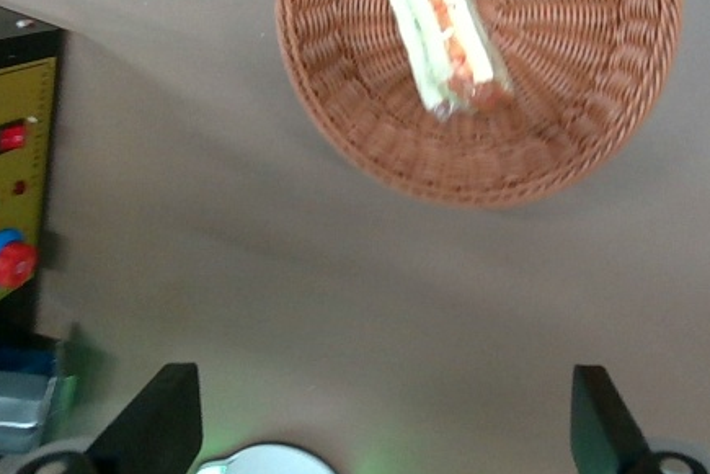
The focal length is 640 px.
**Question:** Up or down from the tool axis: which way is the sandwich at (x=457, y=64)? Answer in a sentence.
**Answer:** Shift up.

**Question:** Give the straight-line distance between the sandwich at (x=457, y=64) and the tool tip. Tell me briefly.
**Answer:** Something like 0.272 m.

